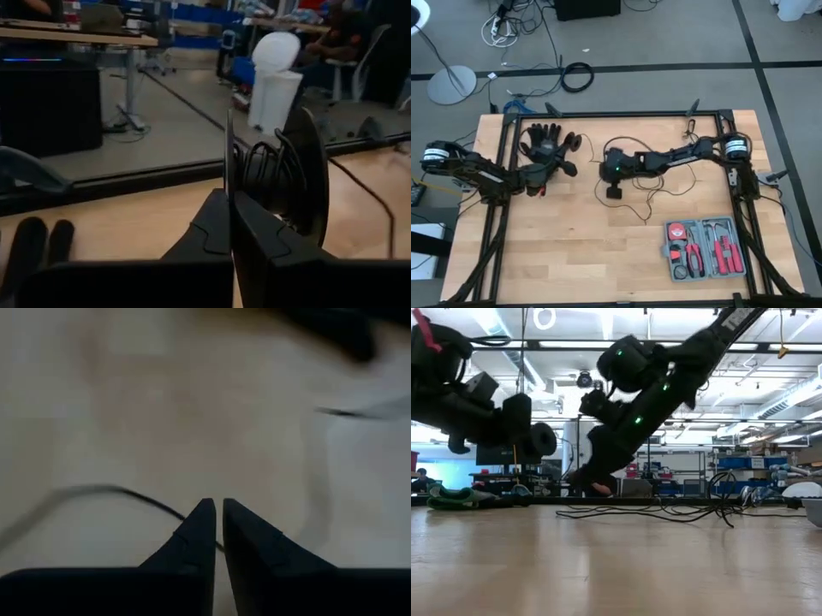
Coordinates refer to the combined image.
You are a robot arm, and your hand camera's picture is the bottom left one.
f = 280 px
Between the spot at (x=74, y=523) and the spot at (x=258, y=389), the one closer to the camera is the spot at (x=74, y=523).
The camera sees the spot at (x=392, y=508) at a depth of 18 centimeters.
The depth of the spot at (x=346, y=491) is 18 centimeters.
Between the spot at (x=61, y=464) and the spot at (x=171, y=426), the one that lies farther from the camera is the spot at (x=171, y=426).
